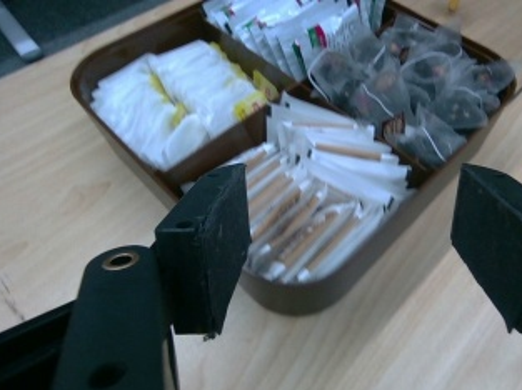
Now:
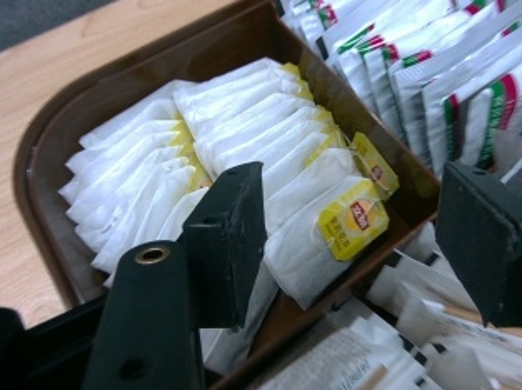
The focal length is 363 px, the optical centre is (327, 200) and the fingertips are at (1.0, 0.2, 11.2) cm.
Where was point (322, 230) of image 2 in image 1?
[237, 115]
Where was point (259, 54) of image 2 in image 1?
[194, 37]
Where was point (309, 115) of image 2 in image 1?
[226, 66]
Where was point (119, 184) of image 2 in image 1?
[122, 102]
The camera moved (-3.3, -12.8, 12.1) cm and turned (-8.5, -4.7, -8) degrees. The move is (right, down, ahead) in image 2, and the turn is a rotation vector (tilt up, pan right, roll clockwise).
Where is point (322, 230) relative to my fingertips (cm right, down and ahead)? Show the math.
Match in image 1: (237, 115)
Lens distortion: small
Without the rotation = (237, 115) rotated by (8.5, 4.7, 8) degrees = (281, 47)
Shift in y = 47 - 230 = -183 px
Pixels from centre = 47 - 200 = -153 px
Depth = (focal length * move down - pixels from centre * move ahead) / shift = (363 * (-12.8) - (-153) * 12.1) / (-183) = (-4646.4 - (-1851.3)) / (-183) = -2795.1 / (-183) = 15.3 cm
Right of the camera = (x - centre x) * depth / focal length = (322 - 327) * 15.3 / 363 = -0.2 cm
Down from the camera = (y - centre y) * depth / focal length = (230 - 200) * 15.3 / 363 = 1.3 cm
Offset = (right, down, depth) - fingertips = (-0.2, 1.3, 15.3) - (1.0, 0.2, 11.2) = (-1.2, 1.1, 4.1) cm
Would the fingertips close on that exact spot? no
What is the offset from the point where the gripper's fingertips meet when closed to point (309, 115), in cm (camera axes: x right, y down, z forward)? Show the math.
Match in image 1: (226, 66)
Lens distortion: small
Without the rotation = (226, 66) rotated by (8.5, 4.7, 8) degrees = (276, -8)
Shift in y = -8 - 115 = -123 px
Pixels from centre = -8 - 200 = -208 px
Depth = (focal length * move down - pixels from centre * move ahead) / shift = (363 * (-12.8) - (-208) * 12.1) / (-123) = (-4646.4 - (-2516.8)) / (-123) = -2129.6 / (-123) = 17.3 cm
Right of the camera = (x - centre x) * depth / focal length = (309 - 327) * 17.3 / 363 = -0.9 cm
Down from the camera = (y - centre y) * depth / focal length = (115 - 200) * 17.3 / 363 = -4.1 cm
Offset = (right, down, depth) - fingertips = (-0.9, -4.1, 17.3) - (1.0, 0.2, 11.2) = (-1.9, -4.3, 6.1) cm
Would the fingertips close on that exact spot? no
